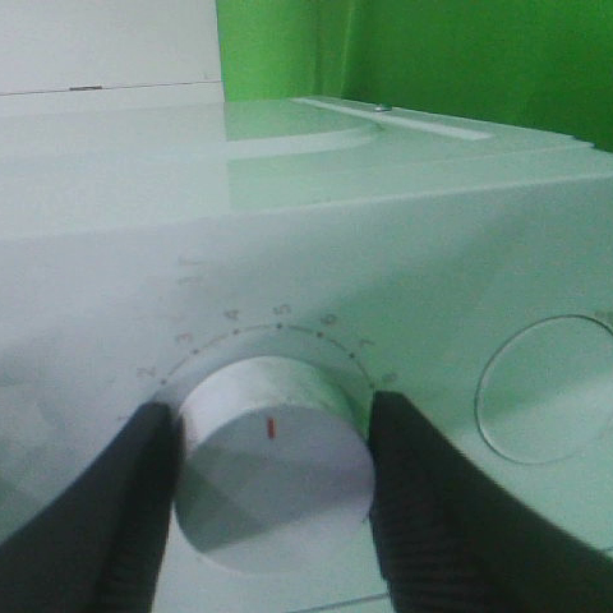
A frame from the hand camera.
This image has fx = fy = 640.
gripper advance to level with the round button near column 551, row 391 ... 1.1 cm
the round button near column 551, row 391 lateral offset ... Right by 5.9 cm
